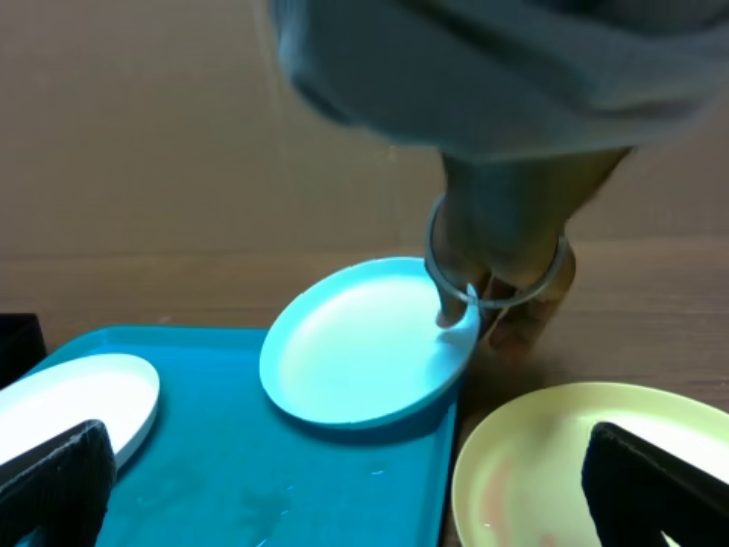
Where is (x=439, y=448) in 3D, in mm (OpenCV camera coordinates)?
(49, 115, 324)

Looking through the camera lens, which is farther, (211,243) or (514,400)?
(211,243)

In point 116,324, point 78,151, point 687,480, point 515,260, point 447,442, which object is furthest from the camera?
point 78,151

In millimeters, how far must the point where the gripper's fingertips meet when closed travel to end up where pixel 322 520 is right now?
228

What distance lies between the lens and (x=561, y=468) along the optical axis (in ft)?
0.98

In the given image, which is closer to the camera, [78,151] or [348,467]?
[348,467]

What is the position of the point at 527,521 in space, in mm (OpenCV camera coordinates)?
(90, 137, 274)

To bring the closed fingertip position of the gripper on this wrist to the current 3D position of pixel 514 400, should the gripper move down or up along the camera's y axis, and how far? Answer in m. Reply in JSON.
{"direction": "down", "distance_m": 0.051}

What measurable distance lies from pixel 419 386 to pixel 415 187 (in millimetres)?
314

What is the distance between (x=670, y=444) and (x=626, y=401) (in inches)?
1.32

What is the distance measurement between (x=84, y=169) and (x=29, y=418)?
462mm

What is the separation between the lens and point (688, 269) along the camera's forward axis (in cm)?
48.9

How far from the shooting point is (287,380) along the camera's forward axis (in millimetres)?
403

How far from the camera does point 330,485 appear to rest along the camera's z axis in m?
0.31

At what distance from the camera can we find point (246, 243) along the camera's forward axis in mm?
724

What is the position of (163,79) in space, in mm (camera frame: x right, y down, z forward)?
(-268, -258, 643)

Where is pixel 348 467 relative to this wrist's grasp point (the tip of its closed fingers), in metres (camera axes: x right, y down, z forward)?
(-0.007, 0.093, 0.229)

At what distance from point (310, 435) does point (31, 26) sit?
695mm

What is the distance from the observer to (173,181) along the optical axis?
70.9 centimetres

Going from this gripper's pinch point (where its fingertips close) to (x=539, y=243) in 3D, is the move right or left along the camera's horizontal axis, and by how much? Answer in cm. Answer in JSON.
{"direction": "right", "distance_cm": 8.5}

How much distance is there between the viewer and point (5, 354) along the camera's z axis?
475 mm

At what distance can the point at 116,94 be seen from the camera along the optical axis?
0.67 meters

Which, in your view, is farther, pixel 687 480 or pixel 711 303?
pixel 711 303

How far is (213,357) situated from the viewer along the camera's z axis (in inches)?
18.45

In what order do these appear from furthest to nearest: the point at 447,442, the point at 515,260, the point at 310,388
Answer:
the point at 310,388
the point at 447,442
the point at 515,260

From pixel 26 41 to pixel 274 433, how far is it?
682mm

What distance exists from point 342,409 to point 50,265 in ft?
2.23
